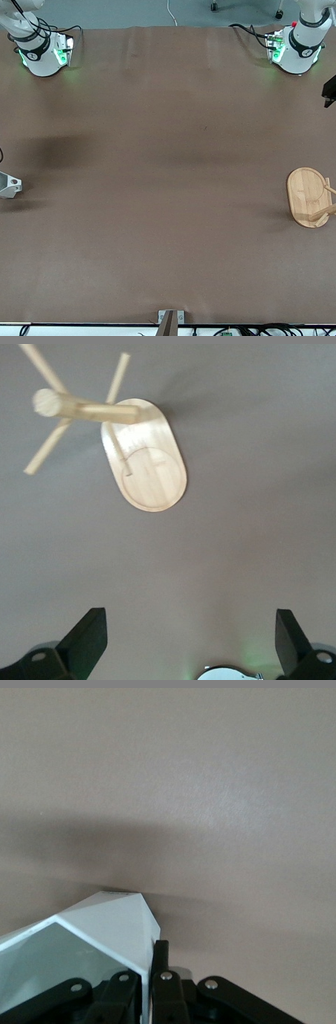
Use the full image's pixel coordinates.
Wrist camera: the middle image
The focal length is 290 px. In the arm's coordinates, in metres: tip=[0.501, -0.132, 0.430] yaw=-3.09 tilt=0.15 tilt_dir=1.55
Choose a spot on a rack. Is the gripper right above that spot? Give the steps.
Rack: pixel (150, 473)
Spot straight below the gripper: (206, 496)
Gap right in the picture ≈ -0.109 m
Gap up in the picture ≈ 0.050 m
Picture right, in the arm's axes = (cos(yaw), sin(yaw)) = (cos(-3.09), sin(-3.09)) = (-0.999, -0.052)
Picture up, in the arm's axes = (-sin(yaw), cos(yaw)) = (0.052, -0.999)
Move = gap right * picture right + gap up * picture up = -0.109 * (-0.999, -0.052) + 0.050 * (0.052, -0.999) = (0.111, -0.044) m
Goal = tip + move = (0.501, -0.132) + (0.111, -0.044) = (0.612, -0.176) m
Length of the move = sqrt(0.111^2 + (-0.044)^2) = 0.119 m
Lined up (within 0.02 m)? 0.119 >= 0.02, so no
